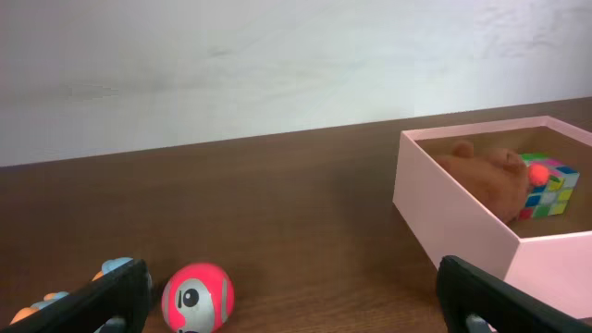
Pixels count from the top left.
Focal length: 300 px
Exercise: find the lateral displacement from the fingertips to the brown plush toy seen at (492, 174). In cm, please. Tell me briefly.
Best guess: 19.3cm to the right.
Estimate how far from the lens the multicoloured puzzle cube seen at (549, 197) is. In cm, please. Tell me briefly.
About 32.9cm.
Which way is the multicoloured puzzle cube seen at (549, 197) from the gripper, left or right? Tell me briefly.
From what I can see, right.
Going 40cm along the direction the fingers point: short of the brown plush toy seen at (492, 174) still? Answer yes or no.
no
